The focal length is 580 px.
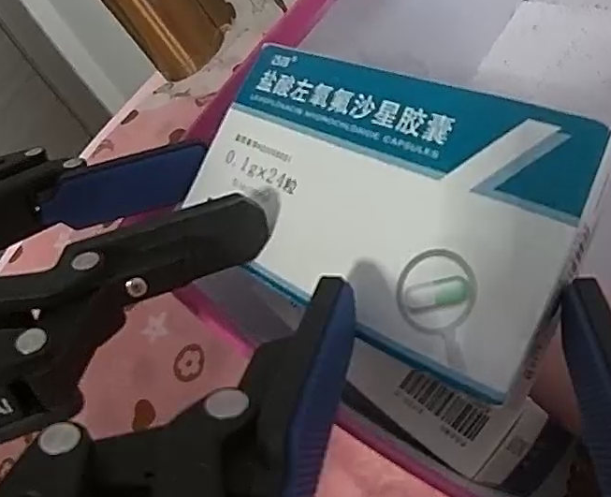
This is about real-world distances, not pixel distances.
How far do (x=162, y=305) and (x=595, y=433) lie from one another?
27.3 cm

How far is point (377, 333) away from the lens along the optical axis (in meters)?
0.127

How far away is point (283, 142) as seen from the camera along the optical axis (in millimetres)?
159

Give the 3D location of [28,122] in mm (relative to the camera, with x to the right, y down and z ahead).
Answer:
(-720, -279, 1324)

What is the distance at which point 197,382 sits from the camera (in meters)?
0.278

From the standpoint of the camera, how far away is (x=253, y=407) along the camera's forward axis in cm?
8.5

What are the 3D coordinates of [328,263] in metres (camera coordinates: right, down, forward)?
(0.006, 0.004, 0.140)

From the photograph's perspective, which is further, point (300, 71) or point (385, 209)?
point (300, 71)

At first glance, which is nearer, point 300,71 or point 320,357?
point 320,357

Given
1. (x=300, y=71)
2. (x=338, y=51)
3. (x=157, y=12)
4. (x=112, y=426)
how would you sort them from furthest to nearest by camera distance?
(x=157, y=12), (x=112, y=426), (x=338, y=51), (x=300, y=71)

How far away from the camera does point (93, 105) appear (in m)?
1.419

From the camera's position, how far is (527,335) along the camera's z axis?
0.106 meters

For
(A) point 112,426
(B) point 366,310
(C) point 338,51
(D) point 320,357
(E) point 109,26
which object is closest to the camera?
(D) point 320,357

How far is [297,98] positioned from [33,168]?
0.092m

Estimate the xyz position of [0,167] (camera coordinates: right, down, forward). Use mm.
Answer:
(-109, -23, 181)

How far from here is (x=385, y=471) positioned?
206mm

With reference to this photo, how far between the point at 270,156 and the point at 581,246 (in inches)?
3.45

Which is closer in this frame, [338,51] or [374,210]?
[374,210]

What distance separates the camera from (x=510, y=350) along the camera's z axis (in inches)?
4.23

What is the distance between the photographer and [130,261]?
13.4 centimetres

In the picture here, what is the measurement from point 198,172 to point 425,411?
9.8 cm

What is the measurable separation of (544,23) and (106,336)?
10.45 inches
